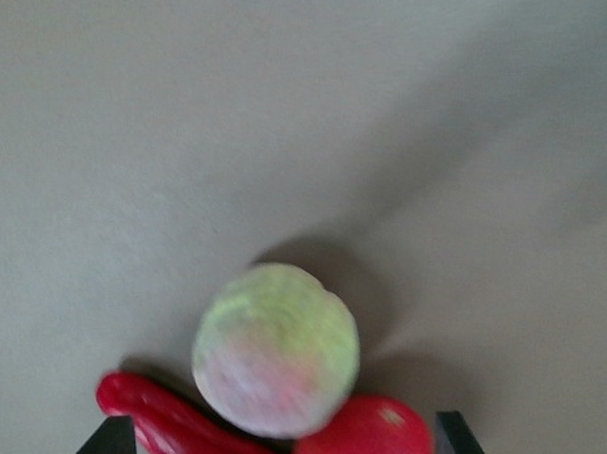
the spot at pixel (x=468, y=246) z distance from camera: 0.245 m
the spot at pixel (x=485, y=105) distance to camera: 0.224 m
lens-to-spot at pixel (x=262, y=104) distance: 0.239 m
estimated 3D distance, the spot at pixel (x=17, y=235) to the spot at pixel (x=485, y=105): 0.251 m
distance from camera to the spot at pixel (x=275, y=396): 0.212 m
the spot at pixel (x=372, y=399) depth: 0.255 m
